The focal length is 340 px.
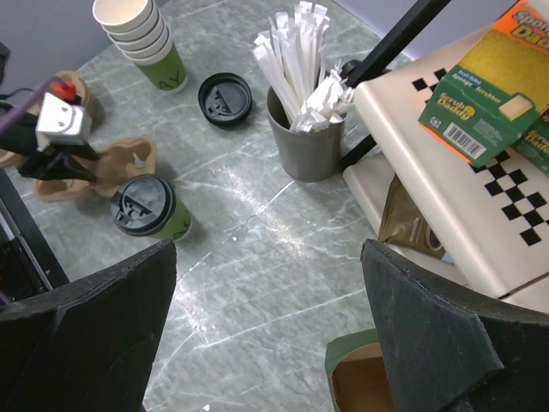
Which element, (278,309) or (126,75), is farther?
(126,75)

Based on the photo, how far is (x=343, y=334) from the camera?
48.3 cm

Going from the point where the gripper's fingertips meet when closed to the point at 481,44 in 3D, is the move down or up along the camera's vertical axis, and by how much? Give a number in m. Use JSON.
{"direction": "up", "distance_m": 0.145}

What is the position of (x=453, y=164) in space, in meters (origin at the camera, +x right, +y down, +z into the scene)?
(0.156, -0.036, 0.304)

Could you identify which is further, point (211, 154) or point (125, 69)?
point (125, 69)

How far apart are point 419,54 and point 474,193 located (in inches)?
16.28

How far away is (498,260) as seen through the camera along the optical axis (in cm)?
27.5

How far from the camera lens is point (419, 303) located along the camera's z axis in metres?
0.088

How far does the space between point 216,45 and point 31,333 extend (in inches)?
28.05

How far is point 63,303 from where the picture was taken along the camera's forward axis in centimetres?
7.8

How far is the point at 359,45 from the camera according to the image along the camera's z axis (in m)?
0.637

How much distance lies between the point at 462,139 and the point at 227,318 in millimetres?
397

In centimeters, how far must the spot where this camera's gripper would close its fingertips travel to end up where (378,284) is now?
5.0

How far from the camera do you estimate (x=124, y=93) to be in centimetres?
67.1

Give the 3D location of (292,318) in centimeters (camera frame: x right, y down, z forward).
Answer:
(1.8, 16.9, 49.9)

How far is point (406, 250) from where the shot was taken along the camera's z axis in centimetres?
47.9

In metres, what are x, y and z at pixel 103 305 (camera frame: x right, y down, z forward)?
(-0.047, 0.027, 0.088)

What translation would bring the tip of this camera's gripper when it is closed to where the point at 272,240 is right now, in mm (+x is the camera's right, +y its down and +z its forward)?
(-8, 40, 390)

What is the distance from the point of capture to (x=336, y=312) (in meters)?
0.494

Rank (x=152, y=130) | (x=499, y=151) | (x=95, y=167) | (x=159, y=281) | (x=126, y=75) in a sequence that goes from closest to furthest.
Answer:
(x=159, y=281) < (x=499, y=151) < (x=95, y=167) < (x=152, y=130) < (x=126, y=75)

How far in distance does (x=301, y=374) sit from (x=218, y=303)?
0.160 metres

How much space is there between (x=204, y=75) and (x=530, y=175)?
1.866 ft

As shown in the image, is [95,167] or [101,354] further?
[95,167]

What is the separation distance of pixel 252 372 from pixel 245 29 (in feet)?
2.070

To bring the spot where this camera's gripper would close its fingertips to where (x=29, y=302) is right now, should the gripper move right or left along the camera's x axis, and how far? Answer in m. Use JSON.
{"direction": "left", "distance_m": 0.055}

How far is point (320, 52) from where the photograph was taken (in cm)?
41.5

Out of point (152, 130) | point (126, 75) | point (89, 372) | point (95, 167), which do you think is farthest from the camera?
point (126, 75)
